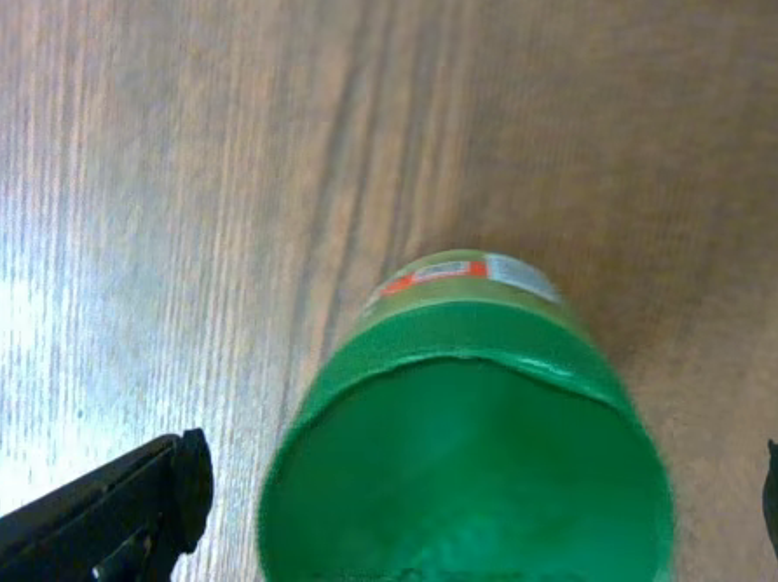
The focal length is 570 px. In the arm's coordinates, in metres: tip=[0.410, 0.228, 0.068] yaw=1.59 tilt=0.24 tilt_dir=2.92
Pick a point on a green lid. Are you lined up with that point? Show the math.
Green lid: pixel (468, 460)
Going straight down, the gripper lands at: (471, 474)
Offset right in the picture ≈ -0.001 m
Offset up in the picture ≈ 0.012 m
Picture right, in the arm's axes = (cos(yaw), sin(yaw)) = (cos(1.59), sin(1.59)) = (-0.019, 1.000)
Picture up, in the arm's axes = (-sin(yaw), cos(yaw)) = (-1.000, -0.019)
Move = offset right * picture right + offset up * picture up = -0.001 * (-0.019, 1.000) + 0.012 * (-1.000, -0.019) = (-0.012, -0.001) m
New position = tip + move = (0.410, 0.228) + (-0.012, -0.001) = (0.398, 0.227) m
Distance to move = sqrt((-0.012)^2 + (-0.001)^2) = 0.012 m
Lined up (within 0.02 m)? 0.012 < 0.02, so yes
